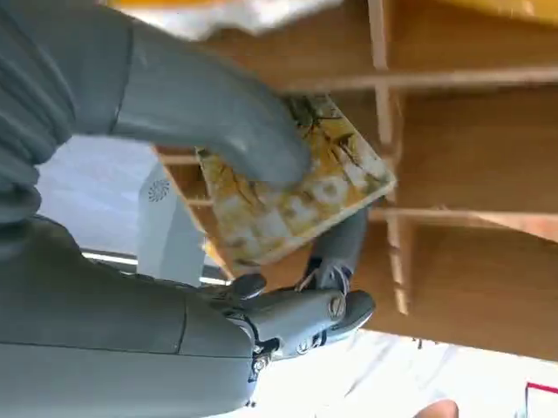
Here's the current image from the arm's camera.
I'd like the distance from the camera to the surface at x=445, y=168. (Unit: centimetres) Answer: approx. 15.2 centimetres
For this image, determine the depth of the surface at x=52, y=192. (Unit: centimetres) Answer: approx. 378.5 centimetres
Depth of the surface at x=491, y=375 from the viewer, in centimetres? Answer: approx. 71.7 centimetres
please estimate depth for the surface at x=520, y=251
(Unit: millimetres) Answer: approx. 199 millimetres
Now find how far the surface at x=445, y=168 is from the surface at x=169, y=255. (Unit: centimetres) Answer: approx. 114.5 centimetres
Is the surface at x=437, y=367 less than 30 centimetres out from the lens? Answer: nope
